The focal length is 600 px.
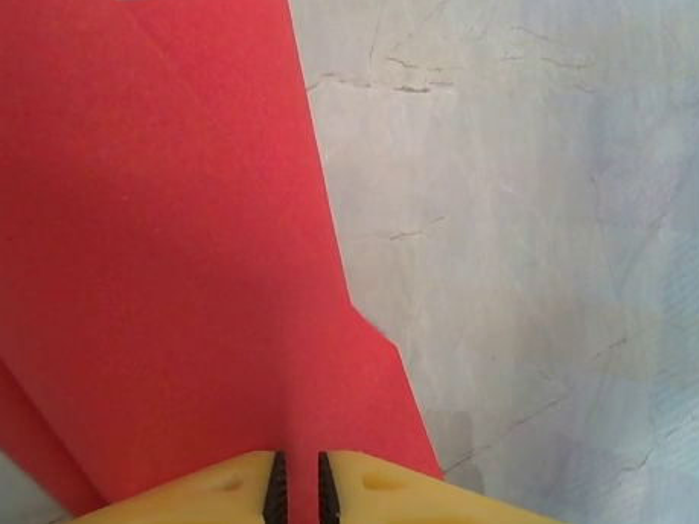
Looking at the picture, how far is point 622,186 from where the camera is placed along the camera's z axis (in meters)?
0.185

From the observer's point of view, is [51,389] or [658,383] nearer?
[51,389]

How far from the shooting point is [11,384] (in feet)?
0.216

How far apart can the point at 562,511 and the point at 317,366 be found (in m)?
0.114

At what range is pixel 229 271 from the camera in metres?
0.086

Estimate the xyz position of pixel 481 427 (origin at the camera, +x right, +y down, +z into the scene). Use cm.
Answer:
(3.0, 3.8, 14.1)

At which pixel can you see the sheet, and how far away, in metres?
[90,223], 0.071 metres

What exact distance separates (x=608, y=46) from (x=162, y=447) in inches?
6.20

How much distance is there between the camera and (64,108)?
6.7 centimetres

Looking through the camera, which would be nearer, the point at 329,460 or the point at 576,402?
the point at 329,460

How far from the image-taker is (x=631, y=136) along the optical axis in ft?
0.612

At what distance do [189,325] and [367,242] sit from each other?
38 mm

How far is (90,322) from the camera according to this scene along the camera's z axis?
7.2cm

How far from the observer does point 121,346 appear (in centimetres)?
7.5

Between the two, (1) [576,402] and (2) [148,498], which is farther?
(1) [576,402]

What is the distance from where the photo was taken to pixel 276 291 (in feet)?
0.304

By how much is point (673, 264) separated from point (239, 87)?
19.5cm

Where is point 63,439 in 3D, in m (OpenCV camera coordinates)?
(-0.035, 0.022, 0.070)
